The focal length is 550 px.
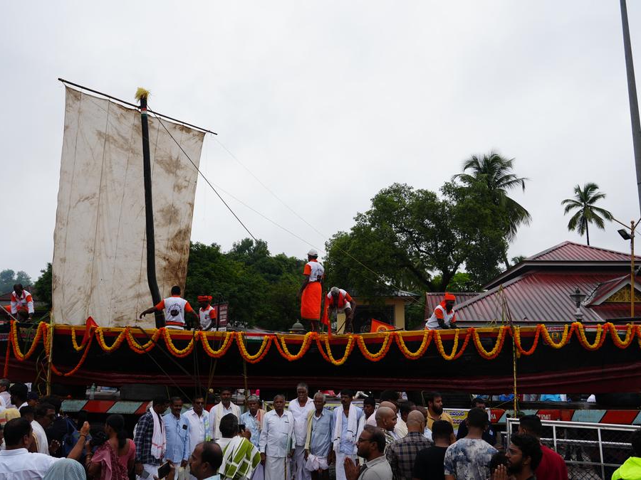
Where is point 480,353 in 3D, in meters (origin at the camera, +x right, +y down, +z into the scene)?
(2.58, 1.83, 8.89)

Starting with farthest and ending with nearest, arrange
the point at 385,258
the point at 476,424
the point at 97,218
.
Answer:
the point at 385,258 → the point at 97,218 → the point at 476,424

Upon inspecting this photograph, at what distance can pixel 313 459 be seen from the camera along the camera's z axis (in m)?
7.28

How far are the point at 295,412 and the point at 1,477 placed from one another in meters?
4.34

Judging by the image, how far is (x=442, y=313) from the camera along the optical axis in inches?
396

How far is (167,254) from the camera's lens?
15.5 metres

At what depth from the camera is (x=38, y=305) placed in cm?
3930

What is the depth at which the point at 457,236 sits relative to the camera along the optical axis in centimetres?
2896

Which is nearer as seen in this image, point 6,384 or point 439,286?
point 6,384

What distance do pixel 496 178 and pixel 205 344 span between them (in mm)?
30642

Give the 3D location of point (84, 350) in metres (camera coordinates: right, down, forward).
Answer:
(-4.38, 2.05, 10.27)

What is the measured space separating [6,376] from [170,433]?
6.01 metres

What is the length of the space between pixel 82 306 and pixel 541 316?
47.5 feet

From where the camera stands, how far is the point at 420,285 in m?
30.7

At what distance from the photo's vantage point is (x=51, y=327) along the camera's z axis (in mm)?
10238

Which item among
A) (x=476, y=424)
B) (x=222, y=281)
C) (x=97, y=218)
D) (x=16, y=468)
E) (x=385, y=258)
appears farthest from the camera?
(x=222, y=281)

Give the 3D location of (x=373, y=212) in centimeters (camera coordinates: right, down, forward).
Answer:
(284, -148, 2957)

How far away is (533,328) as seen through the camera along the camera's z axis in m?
9.02

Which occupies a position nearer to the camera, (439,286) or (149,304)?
(149,304)

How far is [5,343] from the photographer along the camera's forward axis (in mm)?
11001

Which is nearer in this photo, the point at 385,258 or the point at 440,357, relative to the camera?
the point at 440,357

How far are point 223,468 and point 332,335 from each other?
214 inches

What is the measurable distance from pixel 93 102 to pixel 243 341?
8697 millimetres
